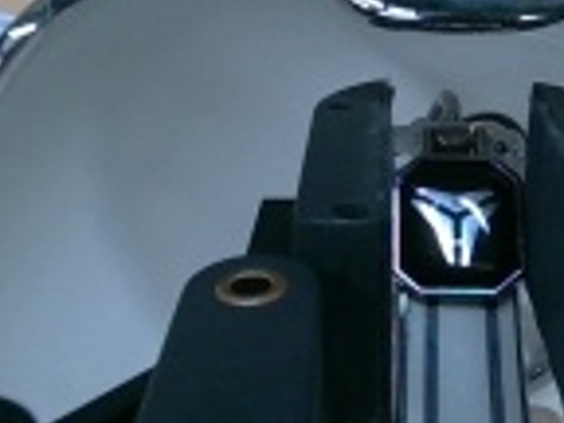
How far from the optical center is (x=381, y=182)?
0.086 meters

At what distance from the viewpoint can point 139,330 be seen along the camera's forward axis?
0.158m

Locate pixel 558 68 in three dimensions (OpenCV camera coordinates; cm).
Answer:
(3.8, -1.9, 11.1)

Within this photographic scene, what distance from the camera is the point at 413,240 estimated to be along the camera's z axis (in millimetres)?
100

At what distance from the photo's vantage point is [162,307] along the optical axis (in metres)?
0.160

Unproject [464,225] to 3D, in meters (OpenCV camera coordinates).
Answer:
(0.022, 0.002, 0.100)

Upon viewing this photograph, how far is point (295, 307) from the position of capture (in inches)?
2.80

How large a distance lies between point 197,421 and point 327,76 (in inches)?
3.07

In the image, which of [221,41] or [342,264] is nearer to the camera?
[342,264]

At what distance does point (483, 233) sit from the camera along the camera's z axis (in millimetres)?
100

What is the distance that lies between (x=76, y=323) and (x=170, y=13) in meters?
0.056

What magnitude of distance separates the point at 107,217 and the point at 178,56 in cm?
3.5

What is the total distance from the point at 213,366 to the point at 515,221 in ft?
0.167

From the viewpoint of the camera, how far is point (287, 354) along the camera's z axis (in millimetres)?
66

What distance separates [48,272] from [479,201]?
7.2 cm

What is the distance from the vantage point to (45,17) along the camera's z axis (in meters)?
0.108

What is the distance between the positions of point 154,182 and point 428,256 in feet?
0.220

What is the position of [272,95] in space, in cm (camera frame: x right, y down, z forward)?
(-0.1, -1.9, 14.3)

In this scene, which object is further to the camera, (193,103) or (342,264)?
(193,103)

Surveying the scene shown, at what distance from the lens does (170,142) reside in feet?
0.484
